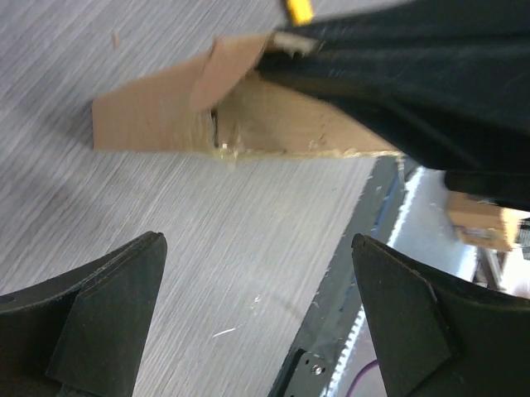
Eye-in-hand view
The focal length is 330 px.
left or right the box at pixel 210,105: left
